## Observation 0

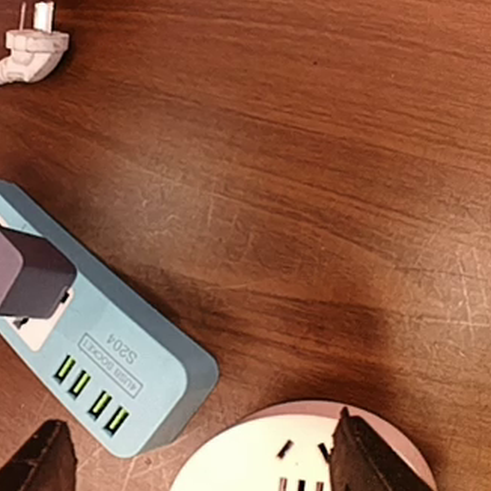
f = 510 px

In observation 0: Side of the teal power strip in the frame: left.
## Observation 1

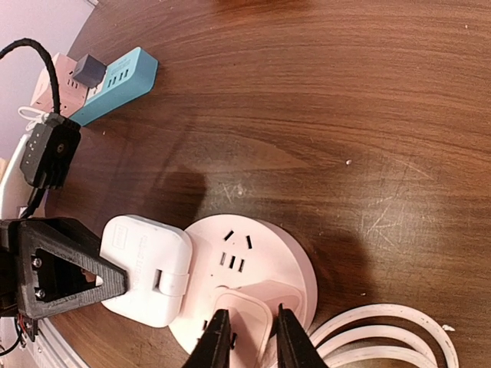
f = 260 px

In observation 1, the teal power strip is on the left.
